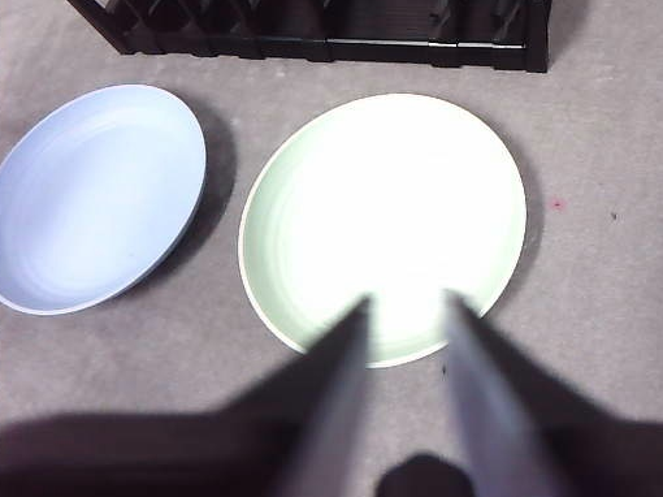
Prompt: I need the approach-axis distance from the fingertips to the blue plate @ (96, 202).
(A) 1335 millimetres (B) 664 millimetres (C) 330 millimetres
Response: C

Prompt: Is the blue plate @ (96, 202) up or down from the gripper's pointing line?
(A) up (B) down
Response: B

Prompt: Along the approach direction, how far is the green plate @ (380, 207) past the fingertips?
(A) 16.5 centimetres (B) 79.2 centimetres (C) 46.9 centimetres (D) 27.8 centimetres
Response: D

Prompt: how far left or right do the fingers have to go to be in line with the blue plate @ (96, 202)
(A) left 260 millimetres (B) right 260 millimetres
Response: A

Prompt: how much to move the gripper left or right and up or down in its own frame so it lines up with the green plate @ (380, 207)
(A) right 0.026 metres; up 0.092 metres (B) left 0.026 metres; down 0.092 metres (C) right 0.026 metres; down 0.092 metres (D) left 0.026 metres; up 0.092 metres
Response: B

